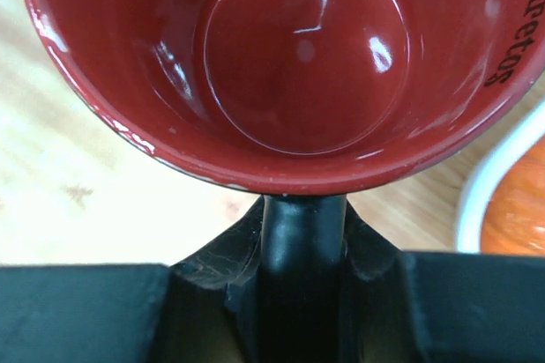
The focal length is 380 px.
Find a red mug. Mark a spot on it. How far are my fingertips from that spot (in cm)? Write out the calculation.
Where the fingertips would meet: at (287, 195), depth ≈ 14.9 cm
Red mug: at (299, 65), depth ≈ 14.4 cm
Ahead = object depth - fingertip depth = 14.4 - 14.9 = -0.5 cm
Right of the fingertips ≈ 0.5 cm
Down from the fingertips ≈ -5.0 cm
Straight-line distance = √(ahead² + right² + down²) = √((-0.5)² + 0.5² + (-5.0)²) = 5.0 cm
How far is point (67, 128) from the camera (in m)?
0.26
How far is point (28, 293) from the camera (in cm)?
3.3
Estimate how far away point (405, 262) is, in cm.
3.4
